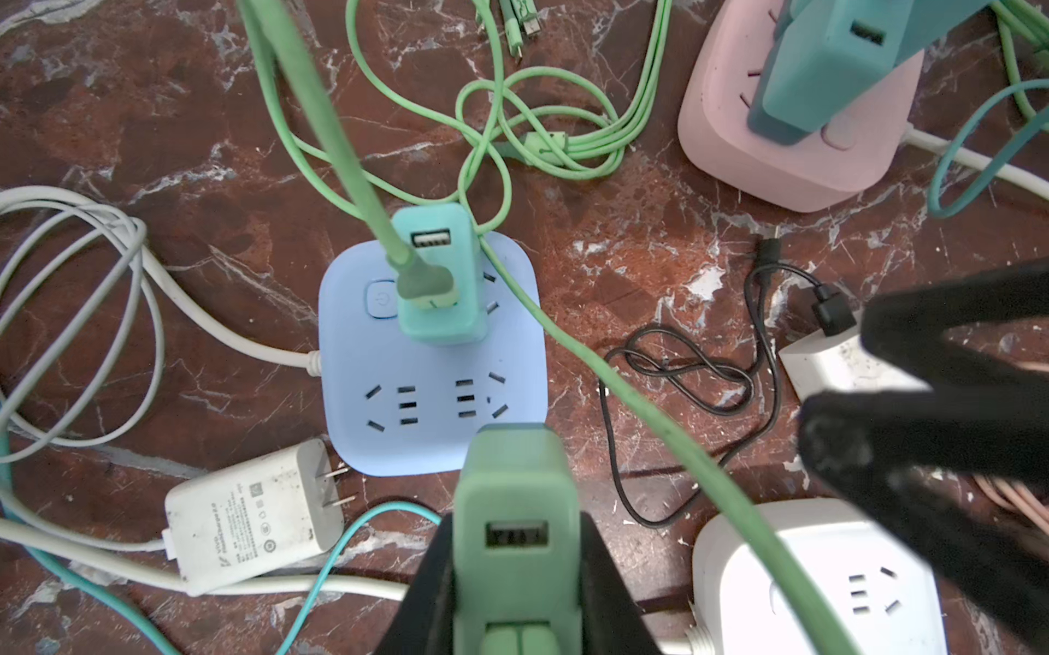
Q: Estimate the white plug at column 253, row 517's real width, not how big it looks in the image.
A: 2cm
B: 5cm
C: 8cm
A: B
